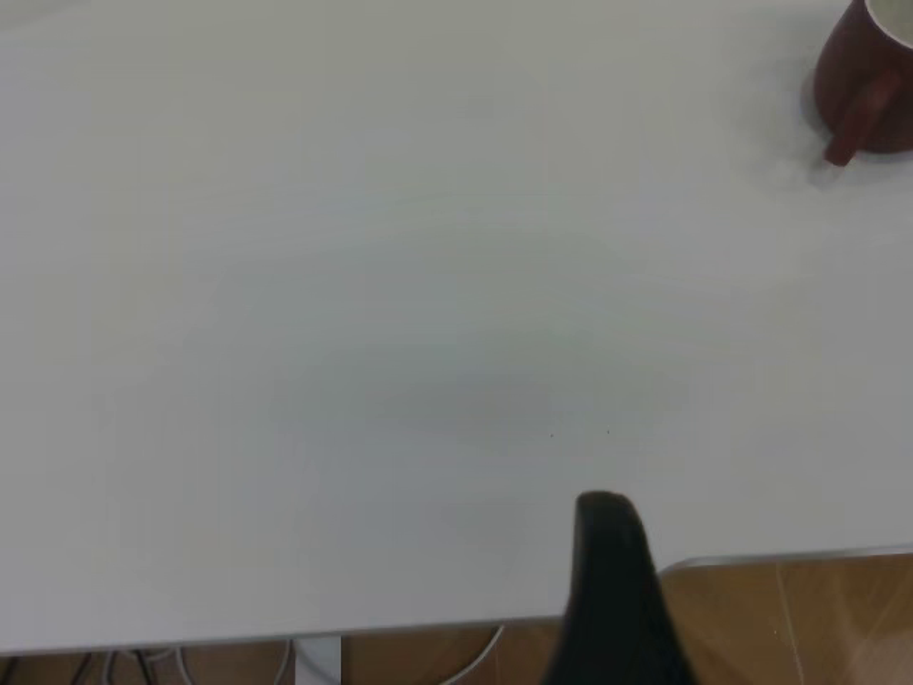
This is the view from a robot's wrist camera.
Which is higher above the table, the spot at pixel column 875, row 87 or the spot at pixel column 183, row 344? the spot at pixel column 875, row 87
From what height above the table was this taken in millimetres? 461mm
